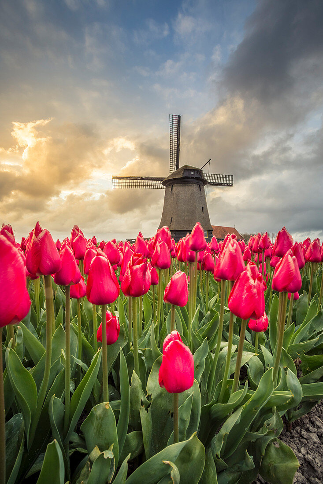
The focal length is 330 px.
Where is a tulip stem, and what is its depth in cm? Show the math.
Position in the image: (46, 355)
Edges: (30, 444), (51, 276)
Size in pixels = √((51 − 30)² + (444 − 276)²) = 169 px
Real size ≈ 23.9 cm
Distance = focal length × real size / size in pixels = 330 × 23.9 / 169 = 46.7 cm
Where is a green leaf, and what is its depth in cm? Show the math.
Position in the image: (124, 402)
Edges: (116, 462), (120, 348)
Size in pixels = √((120 − 116)² + (462 − 348)²) = 114 px
Real size ≈ 16.6 cm
Distance = focal length × real size / size in pixels = 330 × 16.6 / 114 = 48.1 cm
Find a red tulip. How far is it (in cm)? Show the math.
Position in the image: (176, 367)
Edges: (174, 331), (175, 392)
Size in pixels = √((175 − 174)² + (392 − 331)²) = 61 px
Real size ≈ 7.2 cm
Distance = focal length × real size / size in pixels = 330 × 7.2 / 61 = 39.0 cm
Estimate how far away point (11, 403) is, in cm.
55.5
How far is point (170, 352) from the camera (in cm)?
38.9
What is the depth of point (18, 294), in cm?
33.1
